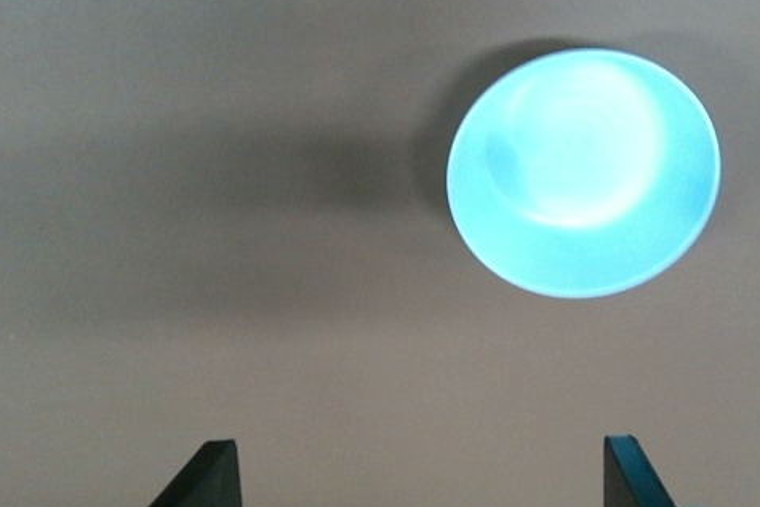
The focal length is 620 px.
1. To line the hand up with the blue bowl at pixel x=584, y=155, how far left or right, and how far up or down (centimeters)? Leave out the unit. Count right and up as positive.
+7.3, +7.6
2. How far does the hand need to go straight ahead to be even with the blue bowl at pixel x=584, y=155 (centimeters)? Leave out the unit.
15.3
